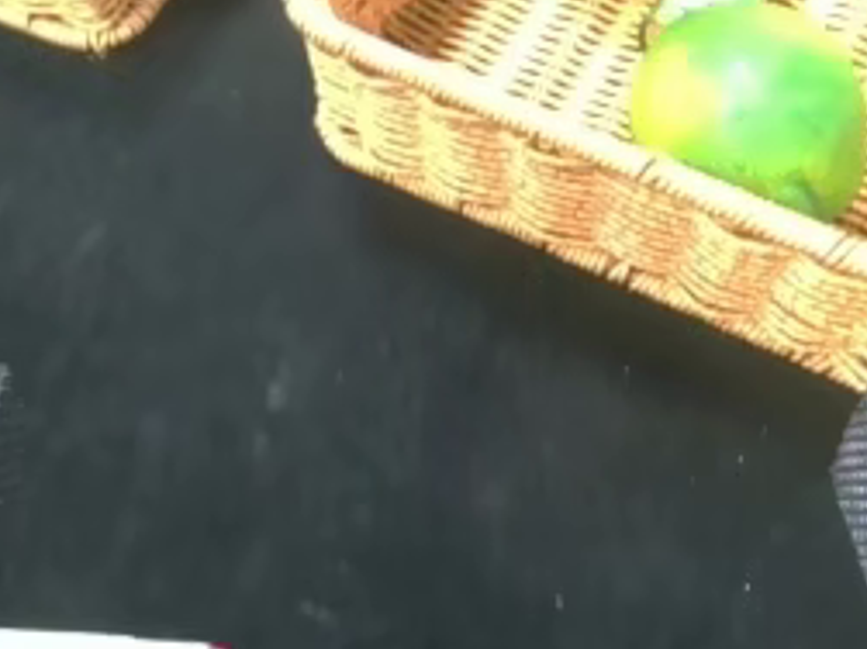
### Tell me if the green round fruit near (751, 105) is wider than 3.2 centimeters. Reply YES or NO.
YES

